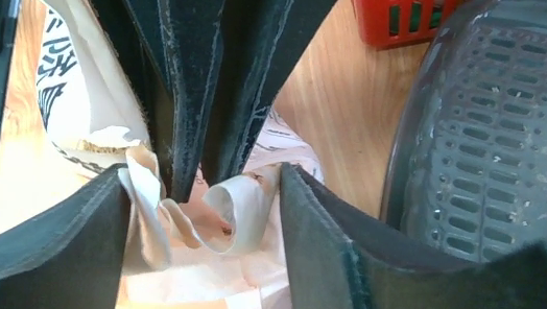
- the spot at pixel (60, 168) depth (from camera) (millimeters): 366
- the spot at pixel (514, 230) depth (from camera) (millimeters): 233
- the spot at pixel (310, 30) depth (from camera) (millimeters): 111
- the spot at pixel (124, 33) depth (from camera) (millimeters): 129
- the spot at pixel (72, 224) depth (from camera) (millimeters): 90
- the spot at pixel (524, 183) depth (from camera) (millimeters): 242
